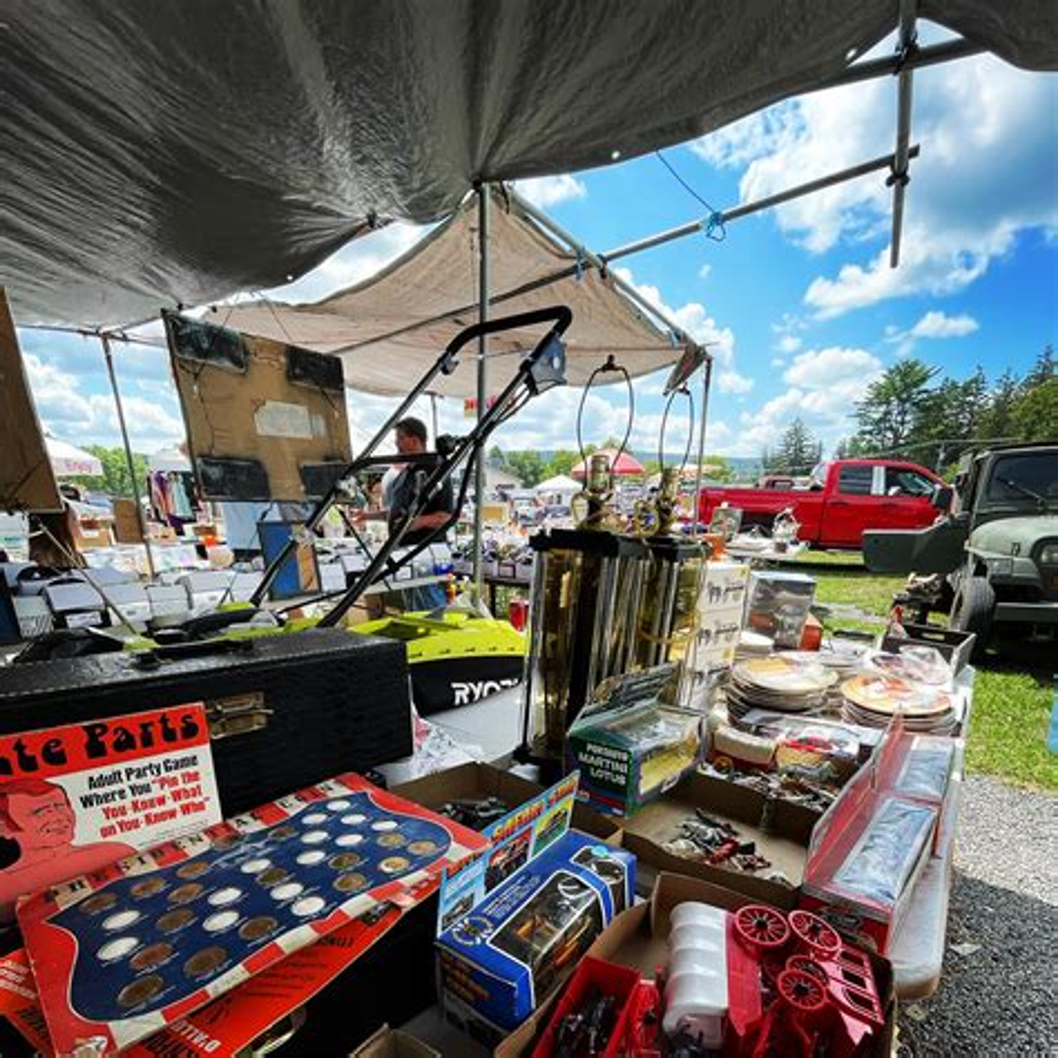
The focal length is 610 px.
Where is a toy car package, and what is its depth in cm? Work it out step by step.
Location: (530, 934)
Edges: (449, 1016), (614, 849)
Span in pixels = √((614 - 449)² + (1016 - 849)²) = 235 px
Actual span ≈ 23.1 cm
Distance from the camera = focal length · actual span / span in pixels = 610 · 23.1 / 235 = 60.0 cm
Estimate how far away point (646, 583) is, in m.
0.96
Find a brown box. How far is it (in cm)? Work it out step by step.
Location: (496, 789)
Edges: (393, 786), (617, 824)
Span in pixels = √((617 - 393)² + (824 - 786)²) = 227 px
Actual span ≈ 30.8 cm
Distance from the camera = focal length · actual span / span in pixels = 610 · 30.8 / 227 = 82.8 cm
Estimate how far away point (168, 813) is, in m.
0.61
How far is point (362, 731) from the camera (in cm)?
75.0
